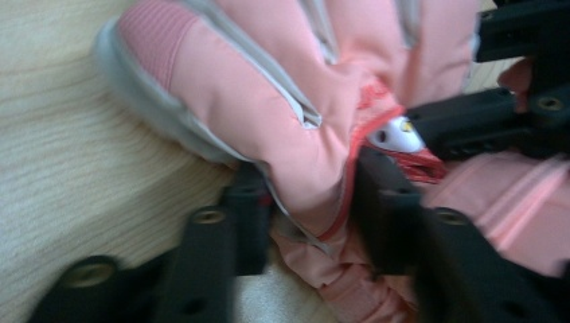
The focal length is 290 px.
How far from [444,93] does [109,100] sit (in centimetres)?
11.9

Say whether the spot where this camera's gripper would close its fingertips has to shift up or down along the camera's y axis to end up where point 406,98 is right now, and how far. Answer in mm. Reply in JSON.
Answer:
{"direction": "up", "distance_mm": 28}

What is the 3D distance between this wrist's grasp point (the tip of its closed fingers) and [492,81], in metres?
0.221

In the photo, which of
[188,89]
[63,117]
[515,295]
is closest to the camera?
[515,295]

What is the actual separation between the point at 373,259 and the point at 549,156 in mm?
61

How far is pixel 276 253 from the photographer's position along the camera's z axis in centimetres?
10.4

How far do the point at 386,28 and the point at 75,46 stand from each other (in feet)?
0.362

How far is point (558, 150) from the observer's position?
83mm

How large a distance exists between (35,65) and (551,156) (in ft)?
0.549

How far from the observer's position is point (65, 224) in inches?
3.51

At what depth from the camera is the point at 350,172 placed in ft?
0.292

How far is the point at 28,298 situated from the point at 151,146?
56 mm

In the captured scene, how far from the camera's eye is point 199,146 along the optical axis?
0.292 ft

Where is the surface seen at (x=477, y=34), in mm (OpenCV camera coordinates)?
(80, -53, 120)

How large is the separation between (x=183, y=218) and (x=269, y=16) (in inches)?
2.86

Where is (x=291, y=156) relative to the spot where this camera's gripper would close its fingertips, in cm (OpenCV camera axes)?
(-0.8, -0.9, -3.1)

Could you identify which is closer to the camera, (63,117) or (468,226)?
(468,226)

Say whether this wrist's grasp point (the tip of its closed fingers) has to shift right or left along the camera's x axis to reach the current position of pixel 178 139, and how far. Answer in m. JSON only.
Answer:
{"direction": "left", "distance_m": 0.042}

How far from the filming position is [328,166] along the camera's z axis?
8.6 centimetres

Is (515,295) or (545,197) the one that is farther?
(545,197)

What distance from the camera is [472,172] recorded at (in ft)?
0.278

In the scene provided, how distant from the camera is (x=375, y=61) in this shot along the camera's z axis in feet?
0.301

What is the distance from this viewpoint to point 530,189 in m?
0.078

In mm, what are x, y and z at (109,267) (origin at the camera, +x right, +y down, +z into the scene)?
(-34, 21, 57)

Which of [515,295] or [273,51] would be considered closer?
[515,295]

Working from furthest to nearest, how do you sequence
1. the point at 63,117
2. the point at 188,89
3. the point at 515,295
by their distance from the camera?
1. the point at 63,117
2. the point at 188,89
3. the point at 515,295

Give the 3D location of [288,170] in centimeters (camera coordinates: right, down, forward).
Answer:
(0.1, 0.2, 8.3)
